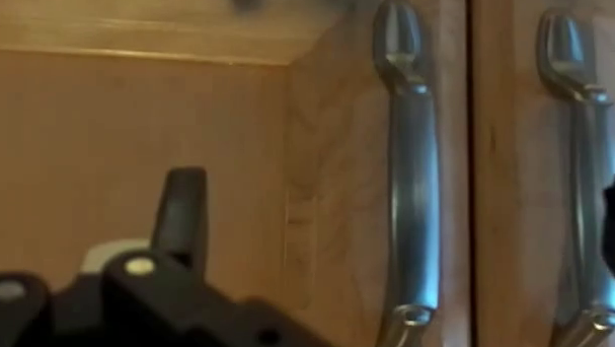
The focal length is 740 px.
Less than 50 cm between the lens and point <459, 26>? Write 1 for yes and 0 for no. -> 1
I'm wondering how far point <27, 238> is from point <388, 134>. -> 11.6 cm
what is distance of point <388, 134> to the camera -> 23.4 cm
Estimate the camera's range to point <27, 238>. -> 22.5 cm
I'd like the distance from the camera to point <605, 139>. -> 22.8 cm
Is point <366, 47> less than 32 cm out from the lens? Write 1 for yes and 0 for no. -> 1
